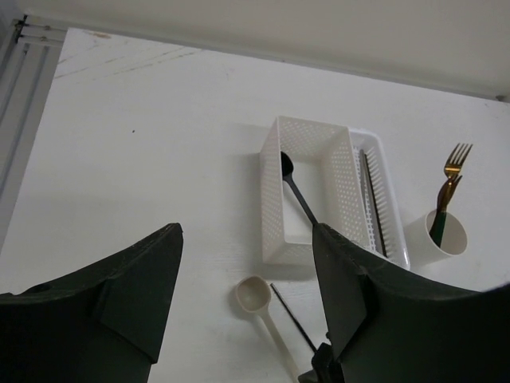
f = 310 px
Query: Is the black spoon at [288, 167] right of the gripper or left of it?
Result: Right
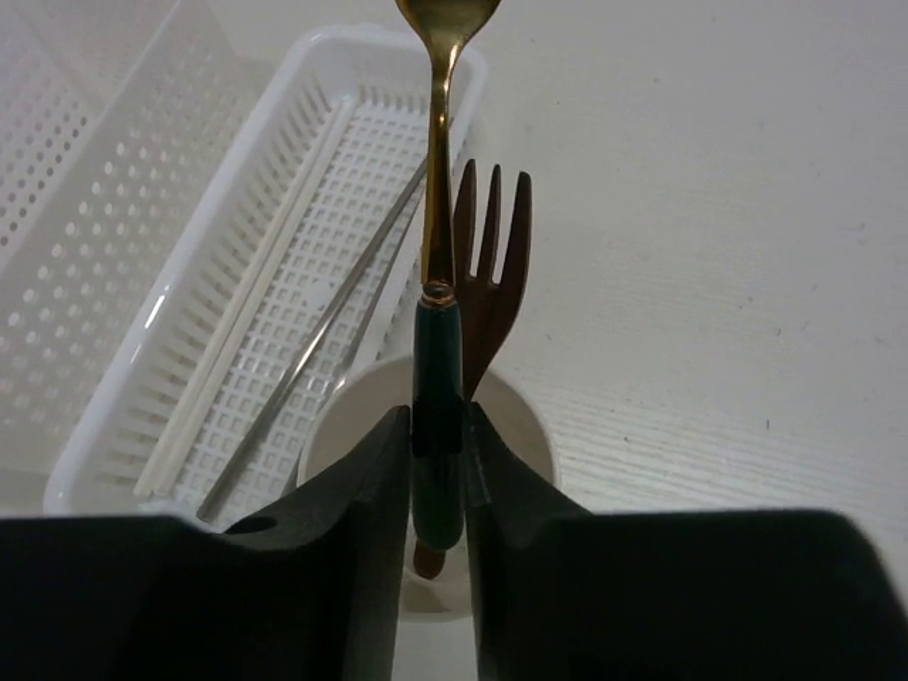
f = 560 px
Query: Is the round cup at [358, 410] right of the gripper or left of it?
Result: Left
